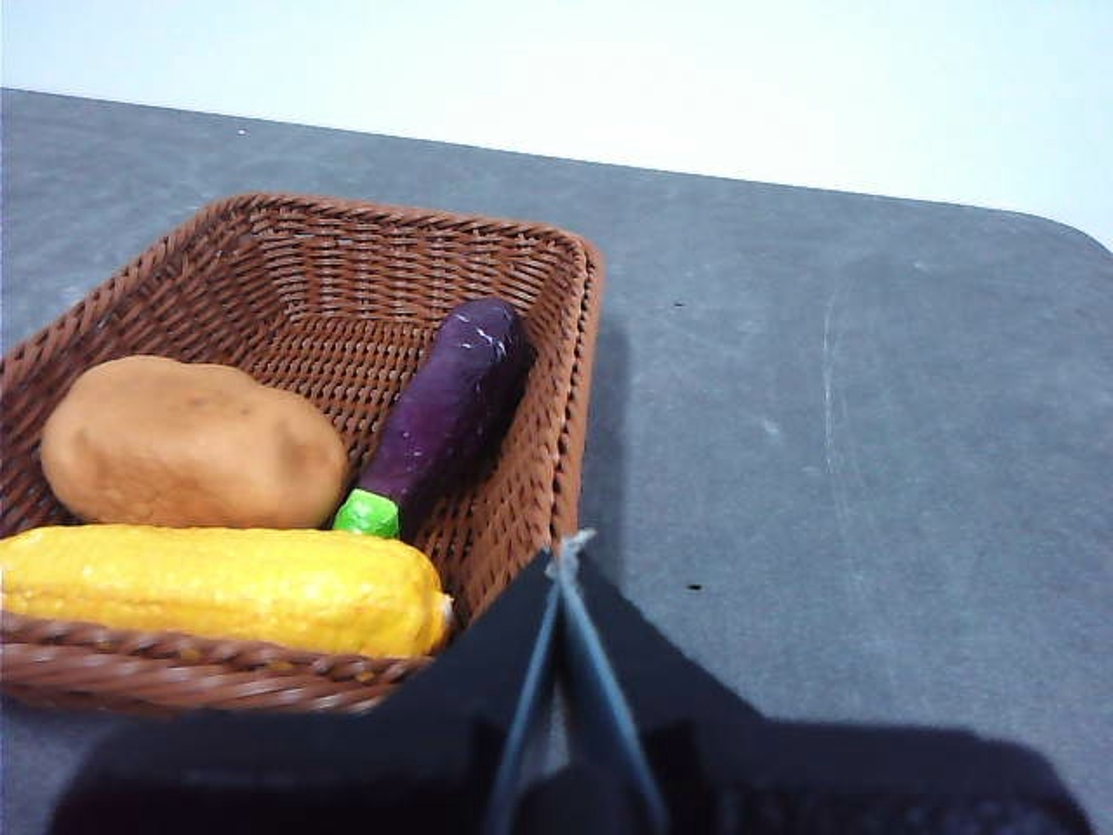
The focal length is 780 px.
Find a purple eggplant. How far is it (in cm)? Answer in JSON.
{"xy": [454, 409], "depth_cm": 29.4}
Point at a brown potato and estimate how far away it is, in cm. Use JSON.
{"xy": [157, 439], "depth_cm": 22.8}
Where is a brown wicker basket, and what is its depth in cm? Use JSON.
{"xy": [319, 294], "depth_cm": 40.6}
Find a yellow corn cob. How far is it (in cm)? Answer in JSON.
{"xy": [306, 590], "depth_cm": 20.7}
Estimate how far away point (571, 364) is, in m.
0.286
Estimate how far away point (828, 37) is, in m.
0.635
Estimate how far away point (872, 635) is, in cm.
28.3
